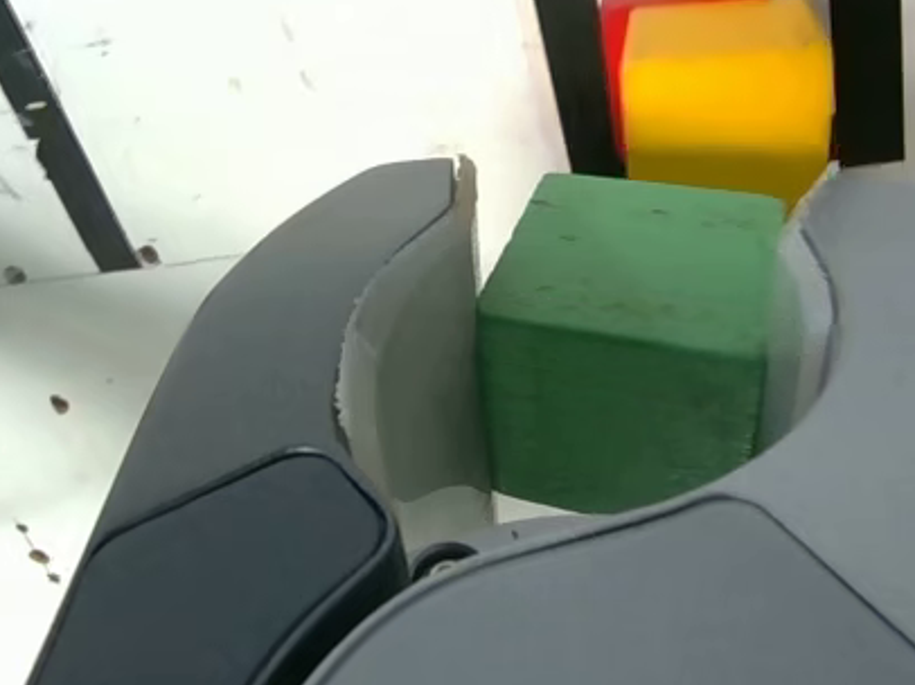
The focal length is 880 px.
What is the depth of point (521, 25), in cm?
25.7
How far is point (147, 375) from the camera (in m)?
0.364
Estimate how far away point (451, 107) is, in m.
0.275
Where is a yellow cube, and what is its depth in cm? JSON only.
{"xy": [726, 82], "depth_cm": 17.8}
